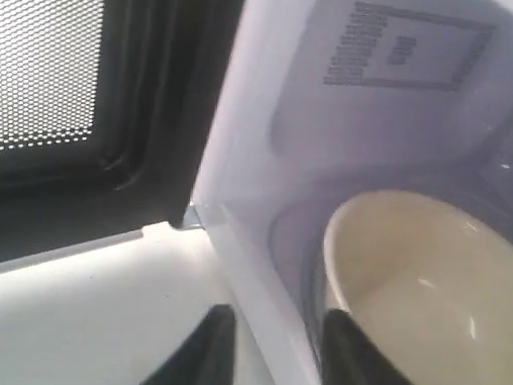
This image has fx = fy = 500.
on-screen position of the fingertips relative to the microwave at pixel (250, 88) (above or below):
below
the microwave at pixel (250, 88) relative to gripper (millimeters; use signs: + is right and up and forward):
[-12, 42, 167]
